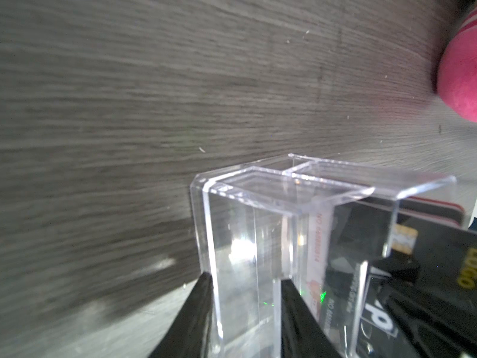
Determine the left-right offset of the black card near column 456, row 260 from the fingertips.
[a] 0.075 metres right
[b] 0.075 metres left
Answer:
[a] 0.075 metres right
